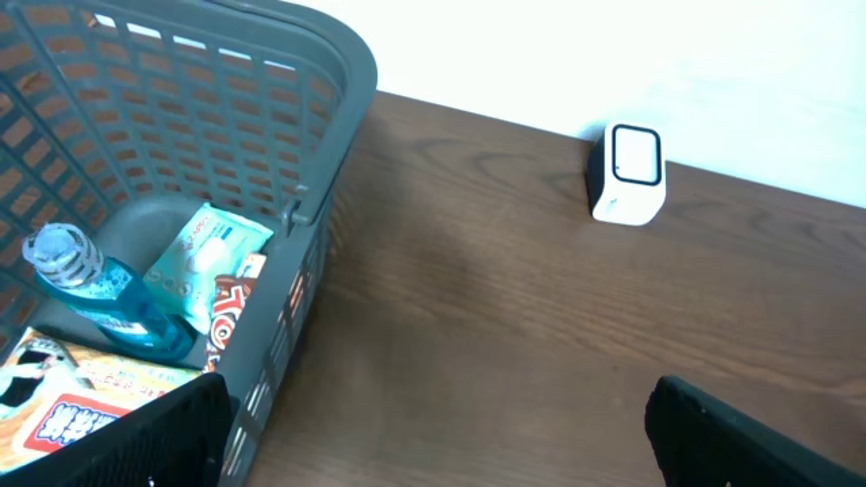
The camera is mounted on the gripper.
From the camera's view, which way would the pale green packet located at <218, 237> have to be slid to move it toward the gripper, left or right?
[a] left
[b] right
b
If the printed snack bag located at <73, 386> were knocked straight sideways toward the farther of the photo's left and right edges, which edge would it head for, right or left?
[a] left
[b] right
b
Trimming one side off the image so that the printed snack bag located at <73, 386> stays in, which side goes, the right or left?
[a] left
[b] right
b
